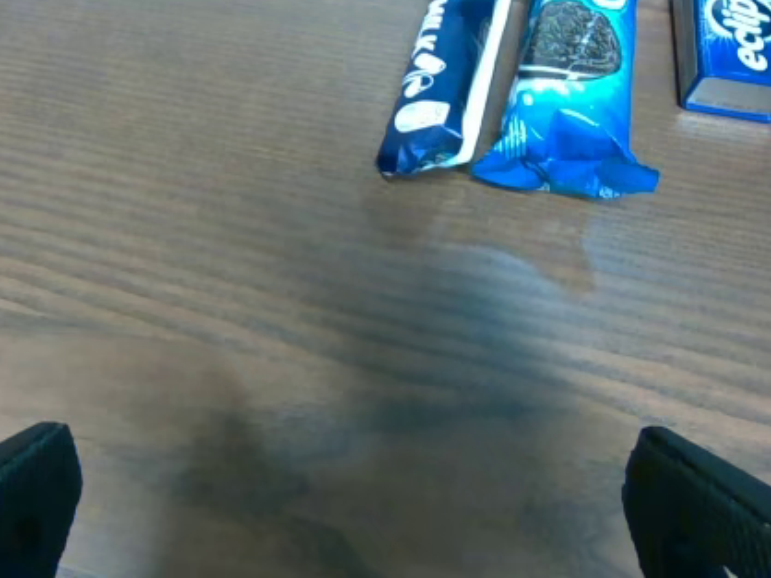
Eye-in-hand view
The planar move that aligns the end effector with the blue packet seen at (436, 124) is 1.2 inches right and 0.7 inches up.
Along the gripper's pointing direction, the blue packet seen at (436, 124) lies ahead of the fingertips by 5.3 inches.
